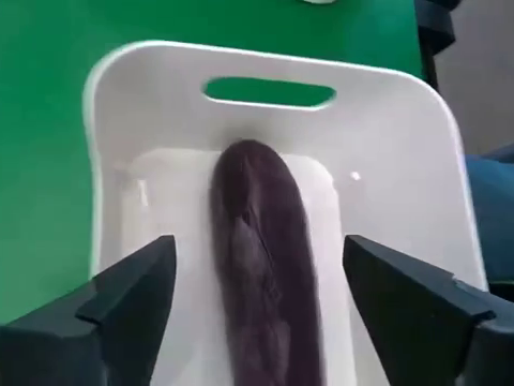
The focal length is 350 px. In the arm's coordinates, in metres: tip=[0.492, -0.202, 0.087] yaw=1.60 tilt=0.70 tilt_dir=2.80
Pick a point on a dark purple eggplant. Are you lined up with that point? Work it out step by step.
Dark purple eggplant: at (261, 246)
Going straight down, the gripper lands at: (205, 274)
Gap right in the image ≈ 0.018 m
Gap up in the image ≈ 0.010 m
Image right, in the arm's axes = (cos(yaw), sin(yaw)) = (cos(1.60), sin(1.60)) = (-0.029, 1.000)
Image up, in the arm's axes = (-sin(yaw), cos(yaw)) = (-1.000, -0.029)
Move = gap right · image right + gap up · image up = 0.018 · (-0.029, 1.000) + 0.010 · (-1.000, -0.029) = (-0.011, 0.018) m
New position = tip + move = (0.492, -0.202) + (-0.011, 0.018) = (0.481, -0.184) m
Length of the move = √((-0.011)² + 0.018²) = 0.021 m
Lined up (within 0.02 m)? 0.021 ≥ 0.02, so no
